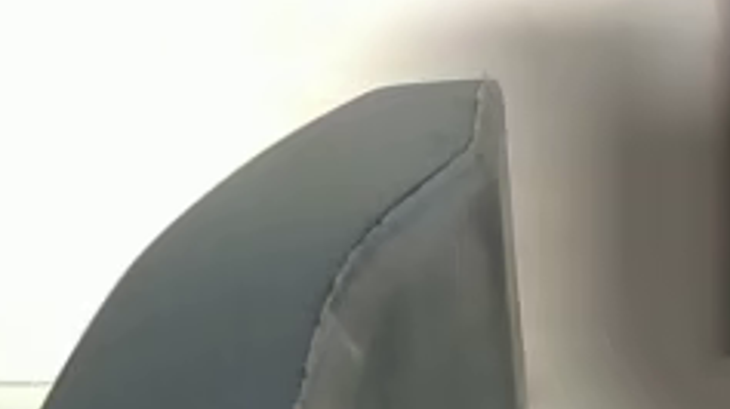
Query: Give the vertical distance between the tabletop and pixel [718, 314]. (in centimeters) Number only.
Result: 0.0
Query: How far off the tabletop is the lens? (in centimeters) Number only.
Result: 19.0
